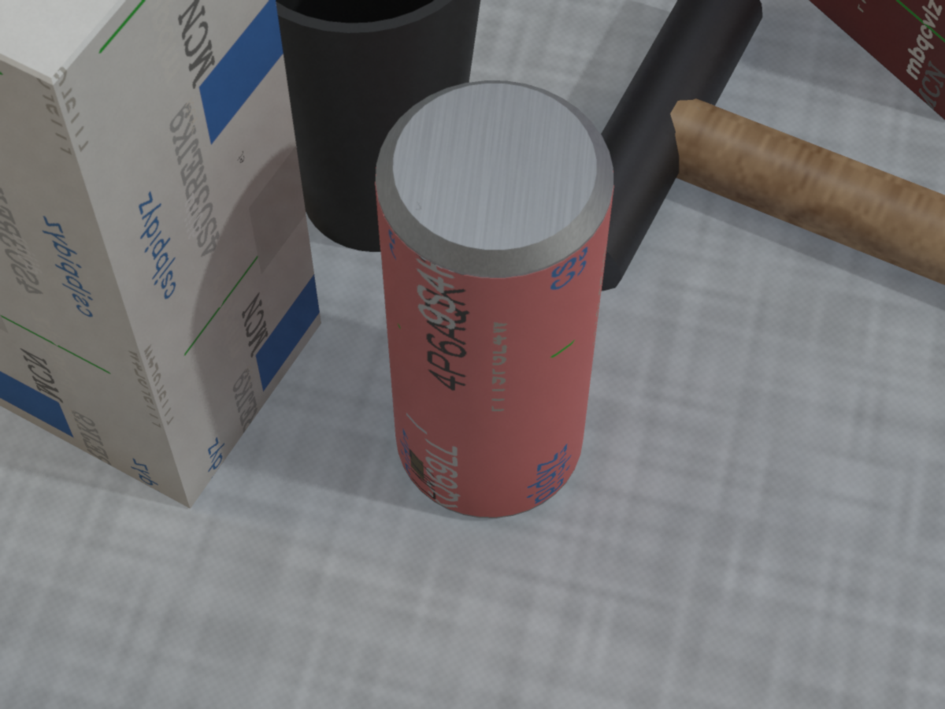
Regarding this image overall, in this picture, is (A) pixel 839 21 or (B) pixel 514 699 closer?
(B) pixel 514 699

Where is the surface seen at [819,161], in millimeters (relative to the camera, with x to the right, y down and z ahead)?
(102, -57, 529)

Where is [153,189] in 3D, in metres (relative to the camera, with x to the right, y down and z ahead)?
(-0.070, -0.036, 0.393)

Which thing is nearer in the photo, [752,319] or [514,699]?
[514,699]

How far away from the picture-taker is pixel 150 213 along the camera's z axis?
1.301ft

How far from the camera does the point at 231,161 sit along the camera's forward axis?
422mm

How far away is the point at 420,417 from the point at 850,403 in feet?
0.446

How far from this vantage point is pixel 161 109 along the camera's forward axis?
38.0 centimetres

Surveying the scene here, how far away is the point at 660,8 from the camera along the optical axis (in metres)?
0.591

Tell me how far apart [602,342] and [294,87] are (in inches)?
4.80

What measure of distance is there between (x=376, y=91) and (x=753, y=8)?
157 millimetres

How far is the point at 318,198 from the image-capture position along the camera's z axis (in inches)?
20.64

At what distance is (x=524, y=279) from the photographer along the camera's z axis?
0.389 metres

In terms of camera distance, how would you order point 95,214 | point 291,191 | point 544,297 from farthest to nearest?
point 291,191, point 544,297, point 95,214

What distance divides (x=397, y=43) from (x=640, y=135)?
111mm

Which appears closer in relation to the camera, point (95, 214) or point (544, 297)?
point (95, 214)

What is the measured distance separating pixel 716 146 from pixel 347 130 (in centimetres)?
11.9

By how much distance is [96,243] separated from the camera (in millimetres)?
385

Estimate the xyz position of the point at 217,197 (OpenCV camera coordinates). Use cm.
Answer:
(-6.0, -3.7, 42.5)

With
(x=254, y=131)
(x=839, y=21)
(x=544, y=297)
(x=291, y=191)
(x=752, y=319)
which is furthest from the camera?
(x=839, y=21)

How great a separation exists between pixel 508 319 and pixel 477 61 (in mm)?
197

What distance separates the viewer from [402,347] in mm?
436

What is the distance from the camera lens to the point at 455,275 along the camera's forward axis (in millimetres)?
389
